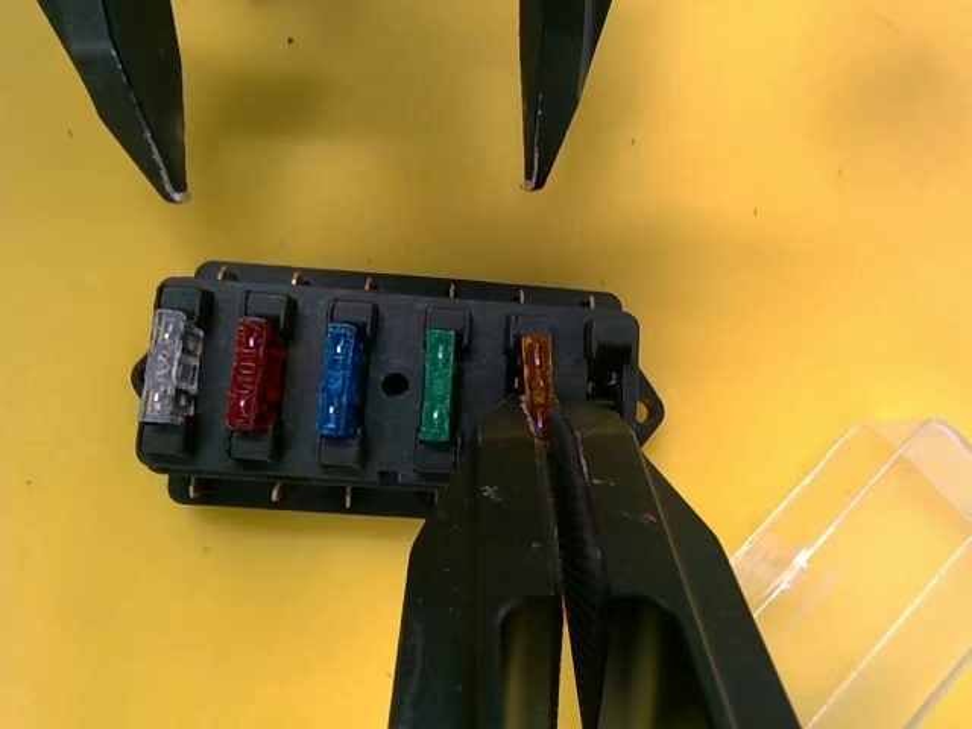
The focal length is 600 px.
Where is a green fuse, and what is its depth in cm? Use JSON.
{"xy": [438, 385], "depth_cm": 10.2}
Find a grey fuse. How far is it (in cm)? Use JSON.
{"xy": [166, 366], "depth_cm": 9.6}
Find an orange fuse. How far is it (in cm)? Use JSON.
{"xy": [533, 362], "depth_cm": 10.6}
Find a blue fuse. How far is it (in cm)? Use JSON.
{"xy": [337, 378], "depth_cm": 10.0}
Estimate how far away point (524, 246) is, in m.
0.14
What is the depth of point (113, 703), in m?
0.11
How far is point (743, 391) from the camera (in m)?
0.13
